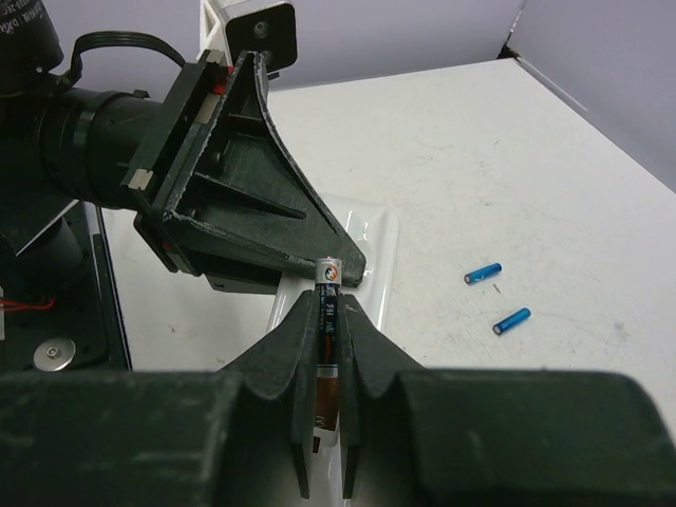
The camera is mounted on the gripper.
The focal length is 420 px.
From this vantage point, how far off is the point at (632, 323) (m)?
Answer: 0.423
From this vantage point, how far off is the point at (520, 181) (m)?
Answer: 0.543
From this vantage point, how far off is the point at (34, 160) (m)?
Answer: 0.194
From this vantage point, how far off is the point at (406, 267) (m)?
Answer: 0.430
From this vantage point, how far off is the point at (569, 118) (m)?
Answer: 0.656
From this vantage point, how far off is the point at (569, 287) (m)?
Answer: 0.442
